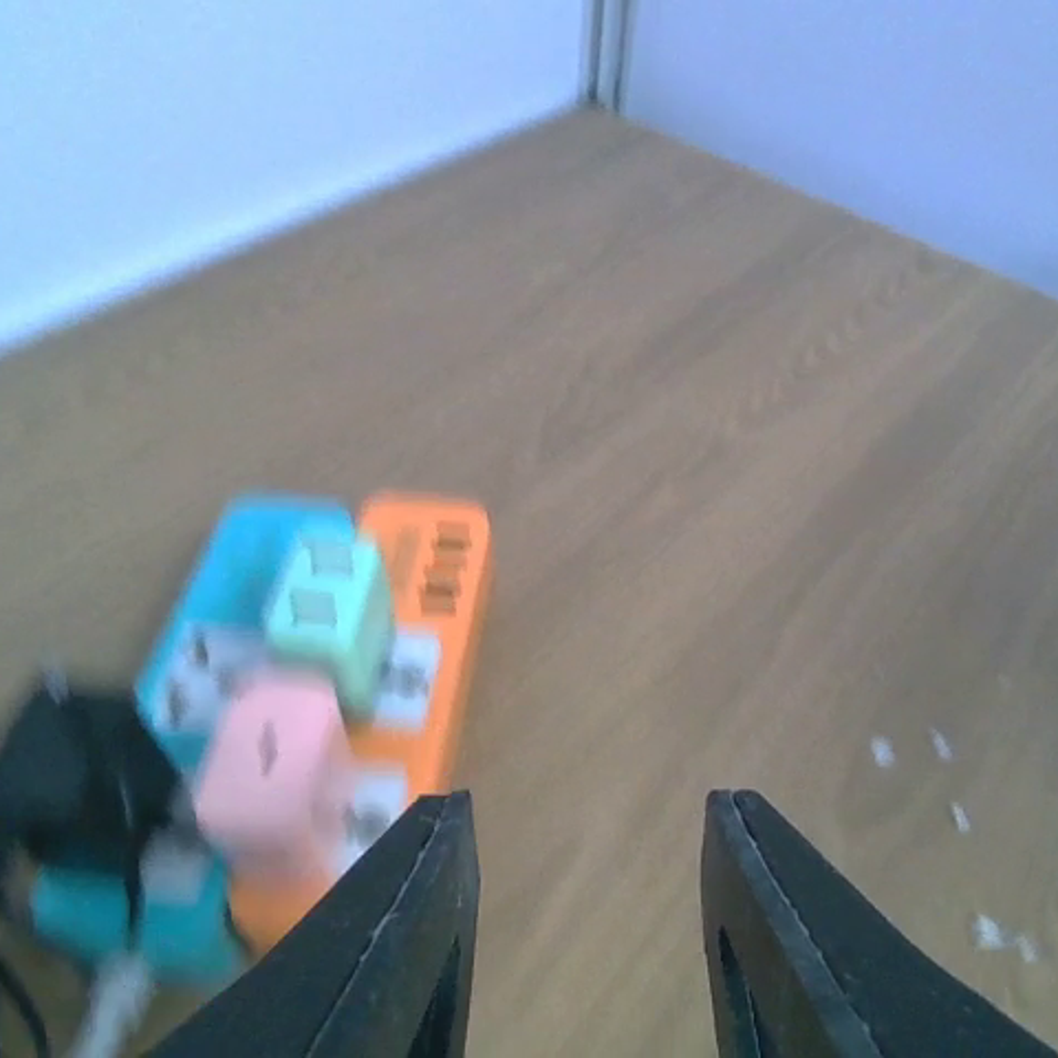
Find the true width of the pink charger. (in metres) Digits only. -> 0.030
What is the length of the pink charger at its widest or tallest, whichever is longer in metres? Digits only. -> 0.051
